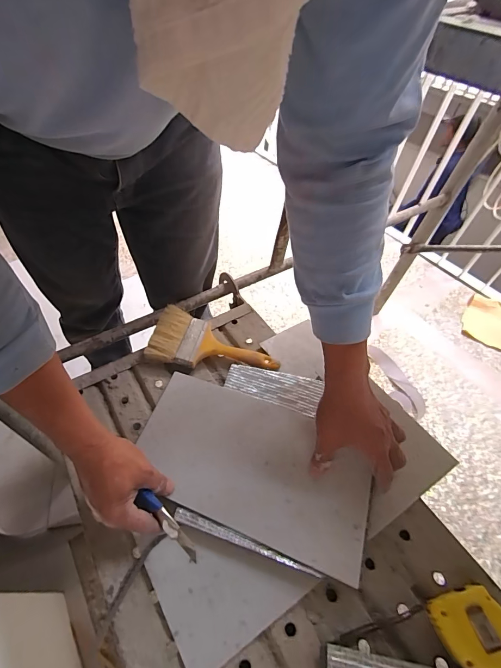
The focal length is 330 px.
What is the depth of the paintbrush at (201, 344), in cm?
55.8
